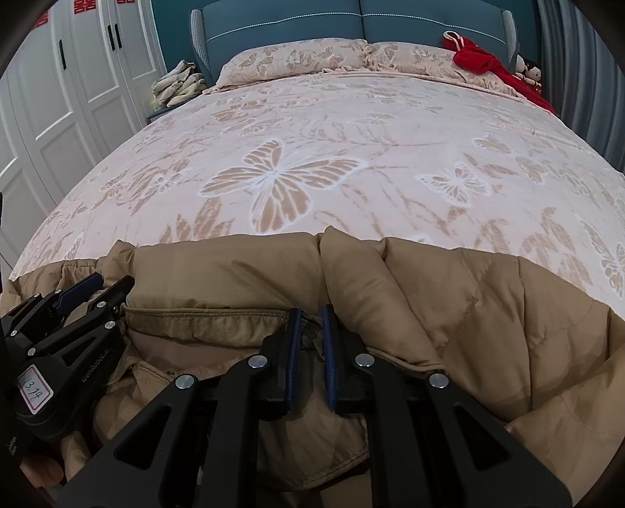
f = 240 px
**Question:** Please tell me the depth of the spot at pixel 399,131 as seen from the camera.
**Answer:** 0.259 m

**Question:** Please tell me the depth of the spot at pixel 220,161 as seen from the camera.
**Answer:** 0.258 m

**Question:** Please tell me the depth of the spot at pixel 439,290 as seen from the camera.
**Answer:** 0.091 m

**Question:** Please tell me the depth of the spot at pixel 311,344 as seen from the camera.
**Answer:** 0.107 m

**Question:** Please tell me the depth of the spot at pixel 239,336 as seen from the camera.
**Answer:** 0.106 m

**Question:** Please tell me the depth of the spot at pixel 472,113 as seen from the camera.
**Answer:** 0.344 m

